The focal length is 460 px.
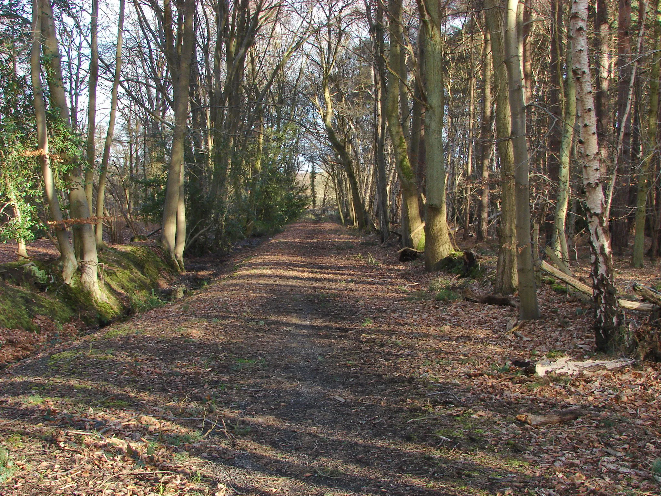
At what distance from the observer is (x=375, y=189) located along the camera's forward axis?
1303 inches

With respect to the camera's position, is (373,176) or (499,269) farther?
(373,176)

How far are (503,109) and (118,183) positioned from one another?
2317 centimetres

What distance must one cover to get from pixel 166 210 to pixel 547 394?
1466 centimetres

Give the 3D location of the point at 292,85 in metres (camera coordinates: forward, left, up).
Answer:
(33.88, 2.78, 12.02)

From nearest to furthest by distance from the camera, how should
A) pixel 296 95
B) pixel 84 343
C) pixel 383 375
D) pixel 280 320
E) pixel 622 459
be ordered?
pixel 622 459, pixel 383 375, pixel 84 343, pixel 280 320, pixel 296 95

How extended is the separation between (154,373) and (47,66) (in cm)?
832

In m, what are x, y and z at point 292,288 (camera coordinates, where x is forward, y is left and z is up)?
(12.20, 1.02, -1.09)

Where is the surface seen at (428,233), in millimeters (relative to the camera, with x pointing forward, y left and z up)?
(13492, -2881, 422)

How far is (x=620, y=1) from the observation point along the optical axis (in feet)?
42.2

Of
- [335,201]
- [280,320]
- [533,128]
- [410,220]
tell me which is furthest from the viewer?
[335,201]

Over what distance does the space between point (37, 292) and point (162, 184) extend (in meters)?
10.1

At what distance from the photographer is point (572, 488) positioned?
3.38 m

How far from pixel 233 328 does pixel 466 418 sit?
4836 mm

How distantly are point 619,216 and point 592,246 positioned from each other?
39.1ft

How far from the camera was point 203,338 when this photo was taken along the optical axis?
25.0 ft

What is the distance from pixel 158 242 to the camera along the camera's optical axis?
58.2ft

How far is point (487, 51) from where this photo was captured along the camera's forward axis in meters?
15.9

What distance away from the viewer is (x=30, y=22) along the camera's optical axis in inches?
396

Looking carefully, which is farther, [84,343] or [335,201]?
[335,201]

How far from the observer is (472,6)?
14.2 metres

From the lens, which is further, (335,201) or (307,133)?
(335,201)

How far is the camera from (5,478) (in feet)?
11.1
